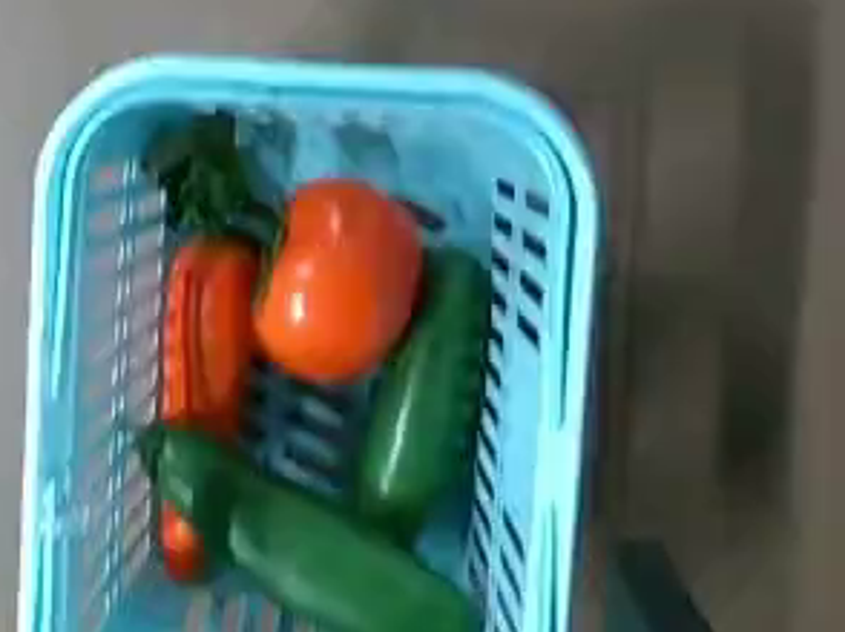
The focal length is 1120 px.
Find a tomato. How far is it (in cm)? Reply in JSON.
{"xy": [334, 282], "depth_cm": 46.5}
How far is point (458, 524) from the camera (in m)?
0.53
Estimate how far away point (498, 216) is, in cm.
51.3
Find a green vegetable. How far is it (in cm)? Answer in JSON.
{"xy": [349, 567], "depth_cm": 47.4}
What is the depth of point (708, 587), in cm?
55.1
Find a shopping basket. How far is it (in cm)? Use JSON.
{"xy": [93, 616], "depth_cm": 45.0}
